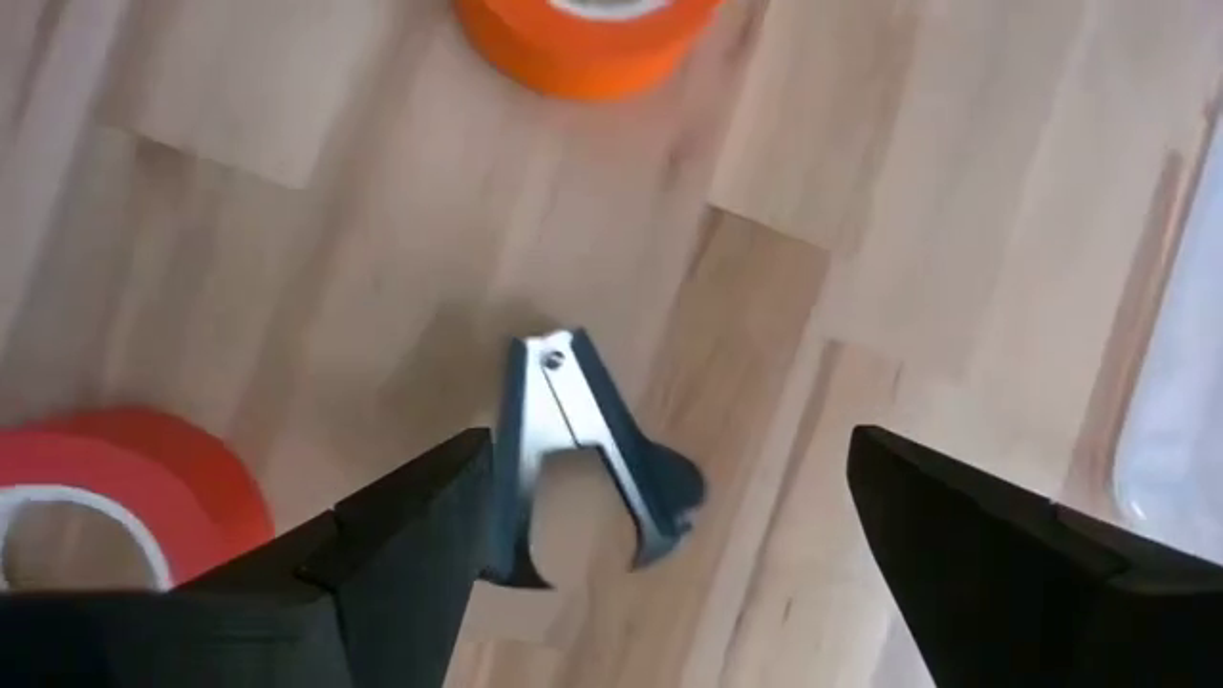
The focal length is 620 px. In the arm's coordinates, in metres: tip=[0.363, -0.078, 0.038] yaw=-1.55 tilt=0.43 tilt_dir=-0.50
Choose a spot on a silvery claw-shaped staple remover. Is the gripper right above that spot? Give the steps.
Silvery claw-shaped staple remover: at (558, 408)
Spot straight below the gripper: (638, 431)
Offset right in the picture ≈ -0.017 m
Offset up in the picture ≈ 0.004 m
Picture right, in the arm's axes = (cos(yaw), sin(yaw)) = (cos(-1.55), sin(-1.55)) = (0.021, -1.000)
Picture up, in the arm's axes = (-sin(yaw), cos(yaw)) = (1.000, 0.021)
Move = offset right · picture right + offset up · picture up = -0.017 · (0.021, -1.000) + 0.004 · (1.000, 0.021) = (0.004, 0.017) m
Target = tip + move = (0.363, -0.078) + (0.004, 0.017) = (0.367, -0.061) m
Distance to move = √(0.004² + 0.017²) = 0.017 m
Lined up (within 0.02 m)? 0.017 < 0.02, so yes
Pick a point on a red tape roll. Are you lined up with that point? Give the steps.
Red tape roll: at (106, 501)
Spot straight below the gripper: (638, 431)
Offset right in the picture ≈ -0.101 m
Offset up in the picture ≈ -0.010 m
Picture right, in the arm's axes = (cos(yaw), sin(yaw)) = (cos(-1.55), sin(-1.55)) = (0.021, -1.000)
Picture up, in the arm's axes = (-sin(yaw), cos(yaw)) = (1.000, 0.021)
Move = offset right · picture right + offset up · picture up = -0.101 · (0.021, -1.000) + (-0.010) · (1.000, 0.021) = (-0.012, 0.101) m
Target = tip + move = (0.363, -0.078) + (-0.012, 0.101) = (0.351, 0.023) m
Distance to move = √((-0.012)² + 0.101²) = 0.102 m
Lined up (within 0.02 m)? 0.102 ≥ 0.02, so no
